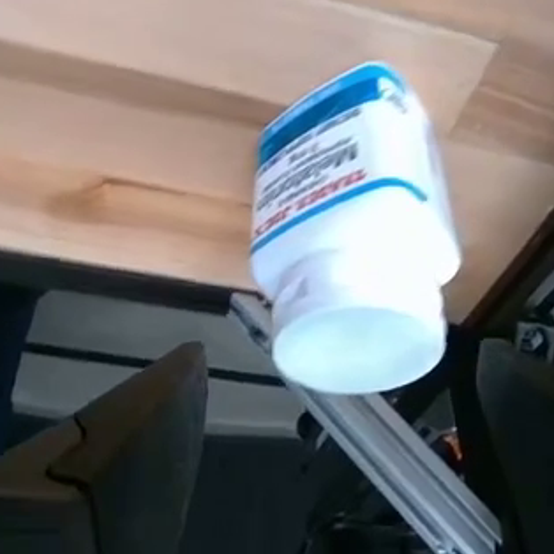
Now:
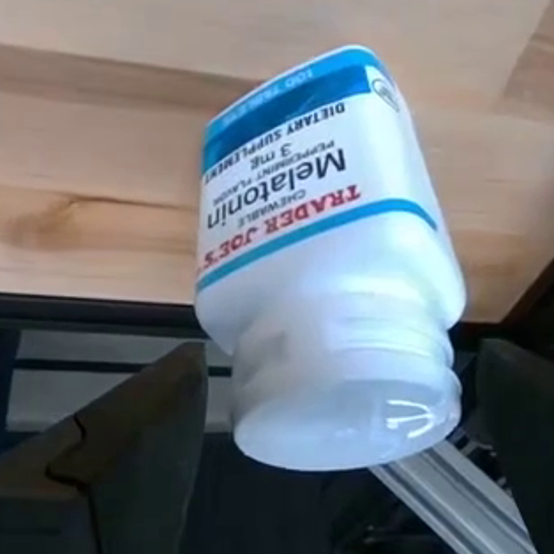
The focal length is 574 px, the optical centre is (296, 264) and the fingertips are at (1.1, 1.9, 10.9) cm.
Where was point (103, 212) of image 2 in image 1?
[128, 194]
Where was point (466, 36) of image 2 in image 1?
[426, 78]
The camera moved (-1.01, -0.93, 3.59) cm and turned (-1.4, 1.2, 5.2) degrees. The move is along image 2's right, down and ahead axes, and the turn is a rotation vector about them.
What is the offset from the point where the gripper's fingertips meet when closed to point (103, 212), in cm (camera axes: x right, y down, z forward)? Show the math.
In image 1: (128, 194)
Lens distortion: small
With the camera's turn undone = (128, 194) rotated by (1.4, -1.2, -5.2) degrees = (108, 195)
Shift in y = 195 - 212 = -17 px
Pixels from centre = 195 - 264 = -69 px
Depth = (focal length · move down - pixels from centre · move ahead) / shift = (574 · (-0.93) - (-69) · 3.59) / (-17) = (-533.82 - (-247.71)) / (-17) = -286.11 / (-17) = 16.8 cm
Right of the camera = (x - centre x) · depth / focal length = (103 - 296) · 16.8 / 574 = -5.6 cm
Down from the camera = (y - centre y) · depth / focal length = (212 - 264) · 16.8 / 574 = -1.5 cm
From the fingertips = (right, down, depth) - fingertips = (-5.6, -1.5, 16.8) - (1.1, 1.9, 10.9) = (-6.7, -3.4, 5.9) cm
Between the fingers? no
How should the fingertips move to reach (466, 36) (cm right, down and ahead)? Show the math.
In image 1: (426, 78)
Lens distortion: small
With the camera's turn undone = (426, 78) rotated by (1.4, -1.2, -5.2) degrees = (396, 53)
Shift in x = 396 - 466 = -70 px
Pixels from centre = 396 - 296 = 100 px
Depth = (focal length · move right - pixels from centre · move ahead) / shift = (574 · (-1.01) - 100 · 3.59) / (-70) = (-579.74 - 359) / (-70) = -938.74 / (-70) = 13.4 cm
Right of the camera = (x - centre x) · depth / focal length = (466 - 296) · 13.4 / 574 = 4.0 cm
Down from the camera = (y - centre y) · depth / focal length = (36 - 264) · 13.4 / 574 = -5.3 cm
From the fingertips = (right, down, depth) - fingertips = (4.0, -5.3, 13.4) - (1.1, 1.9, 10.9) = (2.9, -7.2, 2.5) cm
Between the fingers? no
